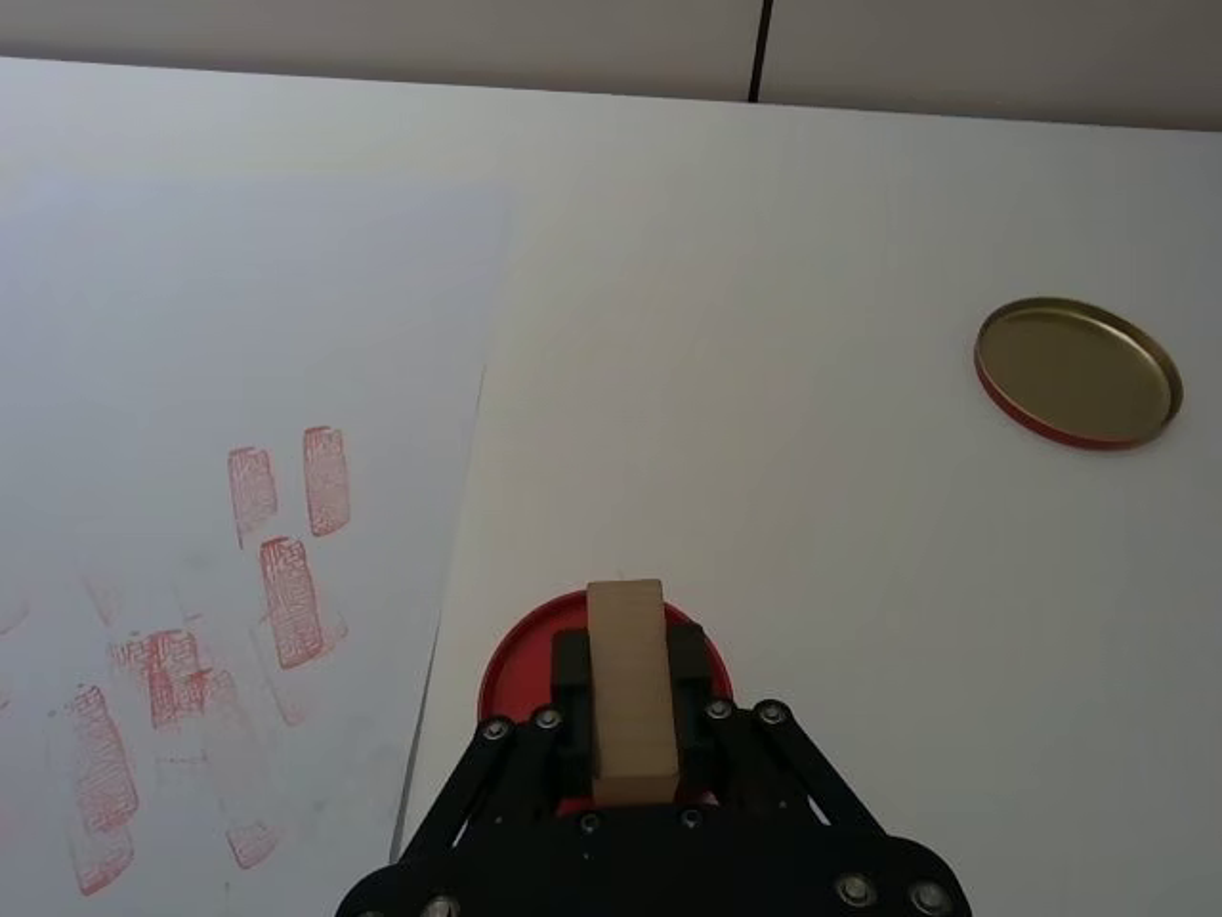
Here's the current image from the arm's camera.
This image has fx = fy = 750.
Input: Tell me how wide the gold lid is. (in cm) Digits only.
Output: 6.5
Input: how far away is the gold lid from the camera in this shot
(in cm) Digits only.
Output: 24.7
